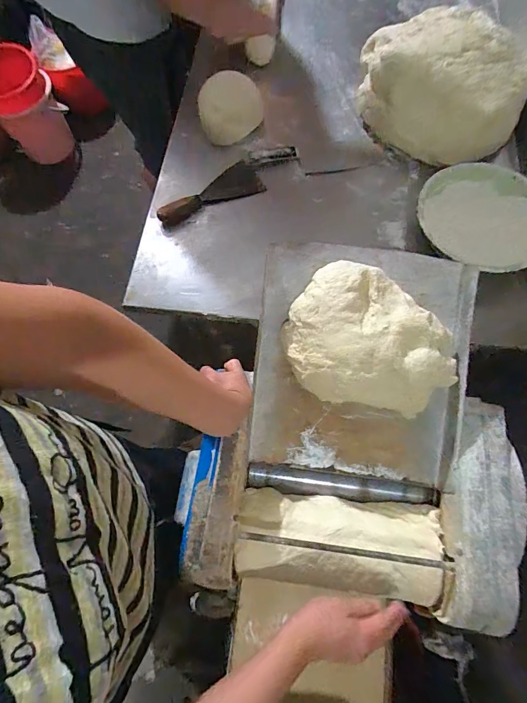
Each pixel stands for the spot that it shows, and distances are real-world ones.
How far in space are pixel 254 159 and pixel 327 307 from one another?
39.4 cm

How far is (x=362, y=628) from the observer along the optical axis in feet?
1.37

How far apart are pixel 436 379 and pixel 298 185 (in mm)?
444

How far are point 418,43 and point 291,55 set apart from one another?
29.5 centimetres

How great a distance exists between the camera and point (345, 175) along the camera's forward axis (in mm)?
702

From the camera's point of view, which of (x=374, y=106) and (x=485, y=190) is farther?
(x=374, y=106)

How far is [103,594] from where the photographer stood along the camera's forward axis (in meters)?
0.25

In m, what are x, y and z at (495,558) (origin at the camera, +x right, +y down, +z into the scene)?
(0.285, 0.255, 0.452)

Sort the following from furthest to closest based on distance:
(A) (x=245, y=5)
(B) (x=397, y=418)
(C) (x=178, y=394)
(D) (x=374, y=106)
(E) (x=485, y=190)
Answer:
(A) (x=245, y=5) → (D) (x=374, y=106) → (E) (x=485, y=190) → (B) (x=397, y=418) → (C) (x=178, y=394)

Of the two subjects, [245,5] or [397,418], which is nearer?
[397,418]

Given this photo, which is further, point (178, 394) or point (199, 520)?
point (199, 520)

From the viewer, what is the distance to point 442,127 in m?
0.66

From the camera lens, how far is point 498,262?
568 millimetres

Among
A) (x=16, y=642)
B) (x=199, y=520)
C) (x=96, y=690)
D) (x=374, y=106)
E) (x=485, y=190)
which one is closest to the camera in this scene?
(x=16, y=642)

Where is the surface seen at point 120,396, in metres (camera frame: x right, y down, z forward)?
(-0.144, 0.045, 0.375)

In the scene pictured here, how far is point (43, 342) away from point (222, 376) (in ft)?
0.85

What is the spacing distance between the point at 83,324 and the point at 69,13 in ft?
3.78

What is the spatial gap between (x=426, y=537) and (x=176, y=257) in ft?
1.96

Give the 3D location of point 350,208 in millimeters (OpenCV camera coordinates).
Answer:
(161, -264, 675)

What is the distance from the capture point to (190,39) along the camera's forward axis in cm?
88.1

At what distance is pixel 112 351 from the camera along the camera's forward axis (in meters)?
0.35

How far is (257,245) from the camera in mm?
672

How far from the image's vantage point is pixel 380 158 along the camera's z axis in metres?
0.71
